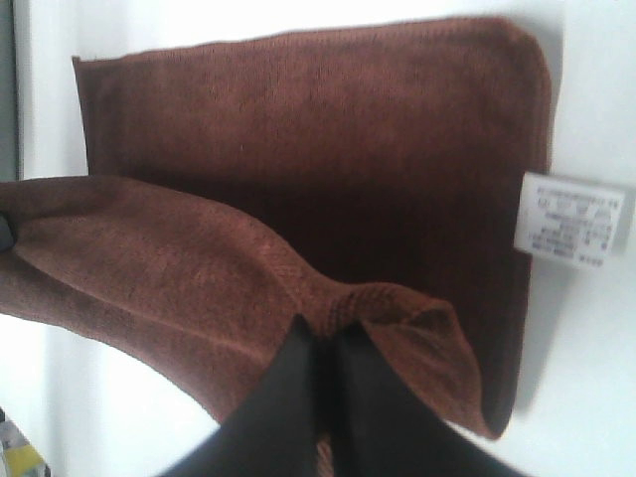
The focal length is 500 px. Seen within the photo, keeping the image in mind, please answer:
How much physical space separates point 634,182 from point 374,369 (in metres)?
0.118

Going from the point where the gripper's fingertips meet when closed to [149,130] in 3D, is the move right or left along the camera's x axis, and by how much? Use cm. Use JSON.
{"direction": "left", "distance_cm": 10.9}

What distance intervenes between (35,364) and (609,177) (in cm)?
55.4

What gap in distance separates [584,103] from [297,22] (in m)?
0.134

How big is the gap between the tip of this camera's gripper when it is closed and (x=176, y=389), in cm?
26.2

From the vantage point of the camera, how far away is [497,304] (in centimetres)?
18.6

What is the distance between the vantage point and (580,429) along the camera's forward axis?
0.174 meters

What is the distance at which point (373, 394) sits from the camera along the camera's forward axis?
8.1cm

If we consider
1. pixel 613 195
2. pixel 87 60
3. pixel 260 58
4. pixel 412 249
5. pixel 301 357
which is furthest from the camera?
pixel 87 60

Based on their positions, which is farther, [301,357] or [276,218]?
[276,218]

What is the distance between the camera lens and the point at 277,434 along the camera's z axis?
0.231 feet

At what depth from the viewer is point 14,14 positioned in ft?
1.504

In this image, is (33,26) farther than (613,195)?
Yes

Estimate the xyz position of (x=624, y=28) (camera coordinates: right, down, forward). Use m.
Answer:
(0.094, -0.060, 0.155)

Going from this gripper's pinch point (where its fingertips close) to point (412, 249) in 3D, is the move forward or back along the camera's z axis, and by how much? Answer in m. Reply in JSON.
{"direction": "forward", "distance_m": 0.085}

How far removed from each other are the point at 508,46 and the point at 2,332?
0.622 m

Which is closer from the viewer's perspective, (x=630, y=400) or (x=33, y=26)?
(x=630, y=400)

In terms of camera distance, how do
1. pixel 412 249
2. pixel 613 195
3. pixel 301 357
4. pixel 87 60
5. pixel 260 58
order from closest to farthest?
pixel 301 357 → pixel 613 195 → pixel 412 249 → pixel 260 58 → pixel 87 60

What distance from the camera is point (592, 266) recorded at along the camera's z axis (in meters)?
0.166

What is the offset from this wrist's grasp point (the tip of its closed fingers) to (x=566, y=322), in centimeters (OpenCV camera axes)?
(8.6, 0.4, 5.3)

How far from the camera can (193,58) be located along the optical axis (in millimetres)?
288

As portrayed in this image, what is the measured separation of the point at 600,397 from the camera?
16.8cm

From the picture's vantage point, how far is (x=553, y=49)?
0.168 m

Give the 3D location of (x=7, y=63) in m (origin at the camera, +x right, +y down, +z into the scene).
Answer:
(-0.288, -0.147, 0.465)

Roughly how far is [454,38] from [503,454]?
16.0cm

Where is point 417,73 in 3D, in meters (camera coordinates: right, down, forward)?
(0.039, -0.059, 0.197)

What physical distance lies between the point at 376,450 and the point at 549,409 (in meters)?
0.143
